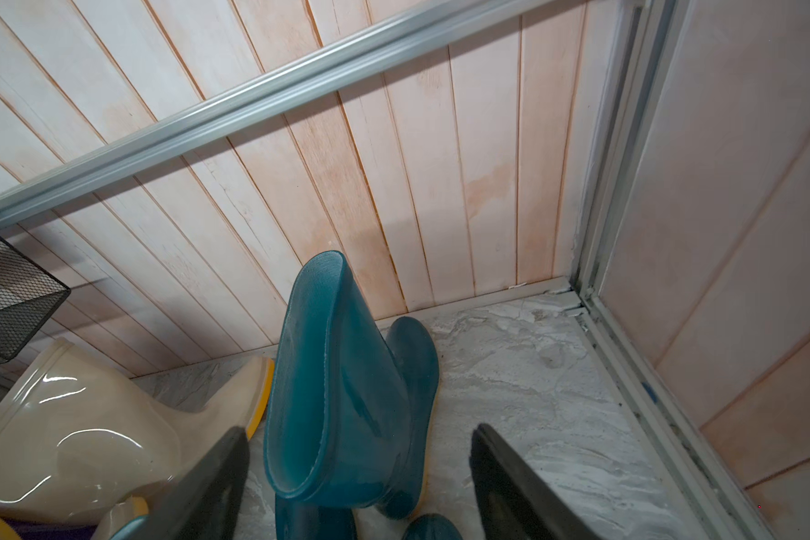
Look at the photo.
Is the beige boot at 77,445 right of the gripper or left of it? left
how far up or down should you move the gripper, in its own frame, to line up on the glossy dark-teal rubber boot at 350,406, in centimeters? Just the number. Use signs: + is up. -8.1
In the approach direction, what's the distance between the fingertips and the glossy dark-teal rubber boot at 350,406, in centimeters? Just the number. 8.2
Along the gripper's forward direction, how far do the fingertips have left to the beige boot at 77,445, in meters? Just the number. 0.165
